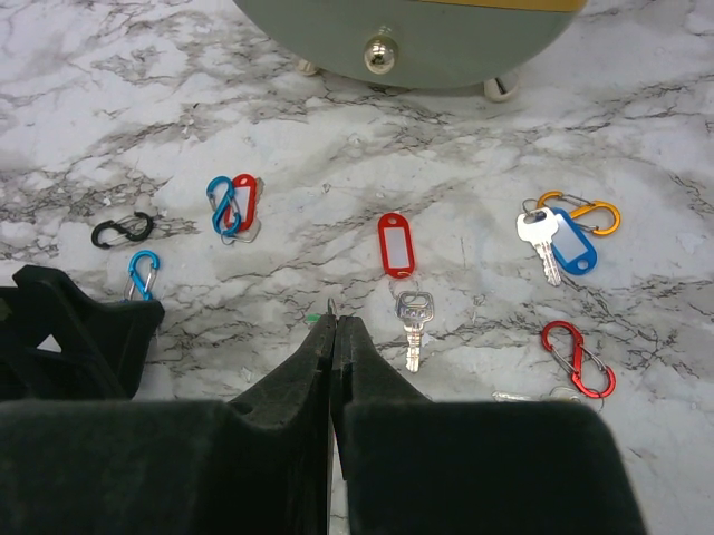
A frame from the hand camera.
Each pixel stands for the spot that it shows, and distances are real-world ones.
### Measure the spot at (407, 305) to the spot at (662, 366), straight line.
It comes to 154 mm.

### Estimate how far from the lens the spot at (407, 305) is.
Roughly 291 mm from the viewpoint.

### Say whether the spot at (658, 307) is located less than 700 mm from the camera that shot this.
yes

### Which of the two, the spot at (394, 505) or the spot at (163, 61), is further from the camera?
Farther: the spot at (163, 61)

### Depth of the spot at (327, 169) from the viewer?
About 332 mm.

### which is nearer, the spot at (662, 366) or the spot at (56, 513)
the spot at (56, 513)

